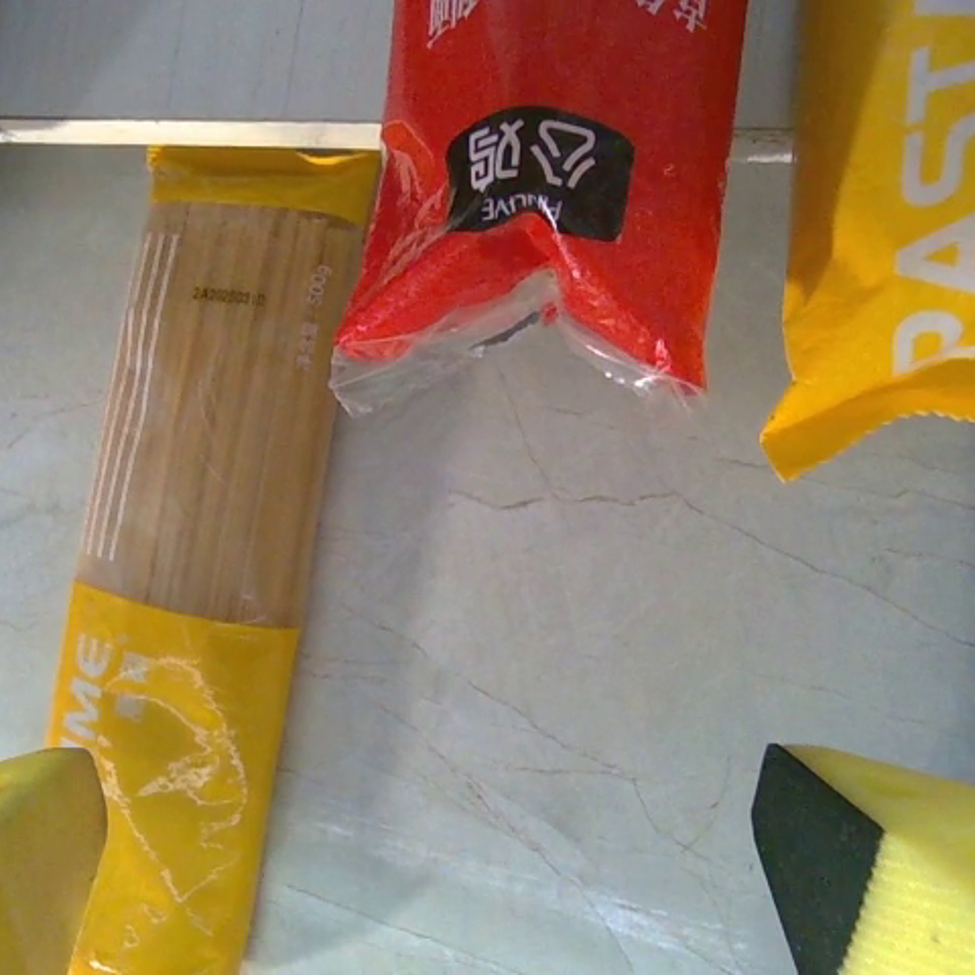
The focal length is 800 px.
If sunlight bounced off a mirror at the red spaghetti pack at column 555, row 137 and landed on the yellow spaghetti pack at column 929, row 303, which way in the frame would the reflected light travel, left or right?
Right
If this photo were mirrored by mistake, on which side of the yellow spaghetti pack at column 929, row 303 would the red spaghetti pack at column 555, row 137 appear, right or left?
Right
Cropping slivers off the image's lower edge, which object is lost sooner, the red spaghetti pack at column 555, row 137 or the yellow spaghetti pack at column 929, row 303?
The yellow spaghetti pack
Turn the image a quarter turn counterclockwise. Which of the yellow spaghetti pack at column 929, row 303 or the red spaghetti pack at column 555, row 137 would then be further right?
The yellow spaghetti pack
